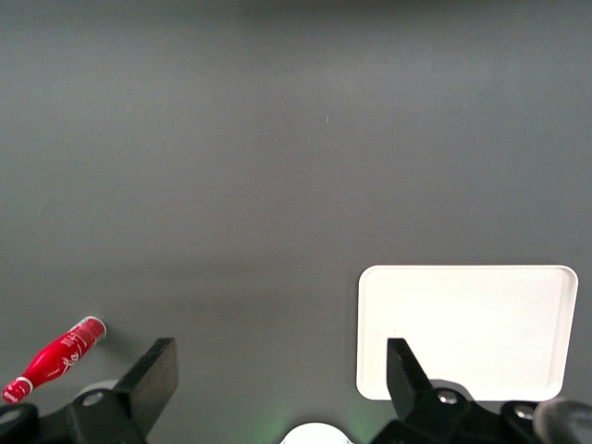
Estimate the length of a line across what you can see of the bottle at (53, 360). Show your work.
Physical size ≈ 5.2 cm
Edges: (44, 348), (63, 374)
Apparent size = √((63 - 44)² + (374 - 348)²) = 32 px
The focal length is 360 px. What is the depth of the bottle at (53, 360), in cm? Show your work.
Depth = focal length · physical size / apparent size = 360 · 5.2 / 32 = 58.5 cm
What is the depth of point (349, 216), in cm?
60.7
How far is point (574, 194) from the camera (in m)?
0.587
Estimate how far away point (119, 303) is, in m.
0.655
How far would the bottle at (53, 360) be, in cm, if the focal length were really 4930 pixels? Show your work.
Depth = focal length · physical size / apparent size = 4930 · 5.2 / 32 = 801.1 cm
